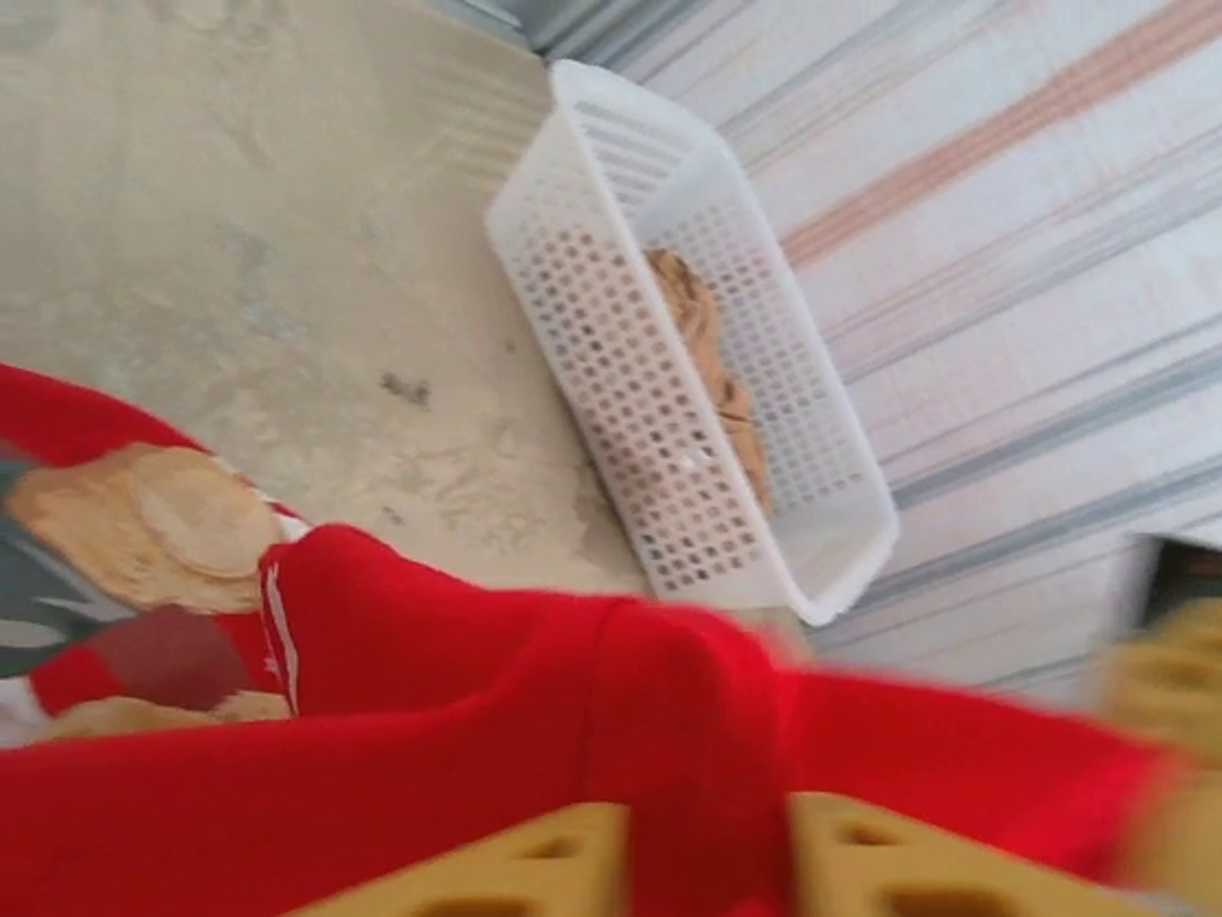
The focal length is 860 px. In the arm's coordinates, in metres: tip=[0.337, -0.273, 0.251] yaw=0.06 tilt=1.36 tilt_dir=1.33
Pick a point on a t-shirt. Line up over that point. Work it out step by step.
T-shirt: at (442, 749)
Spot straight below the gripper: left of the image
Offset right in the image ≈ -0.002 m
Offset up in the image ≈ 0.023 m
Image right, in the arm's axes = (cos(yaw), sin(yaw)) = (cos(0.06), sin(0.06)) = (0.998, 0.060)
Image up, in the arm's axes = (-sin(yaw), cos(yaw)) = (-0.060, 0.998)
Move = offset right × image right + offset up × image up = -0.002 × (0.998, 0.060) + 0.023 × (-0.060, 0.998) = (-0.003, 0.023) m
New position = tip + move = (0.337, -0.273) + (-0.003, 0.023) = (0.334, -0.250) m
Distance to move = √((-0.003)² + 0.023²) = 0.023 m
Lined up to begin with (within 0.02 m)? 0.023 ≥ 0.02, so no
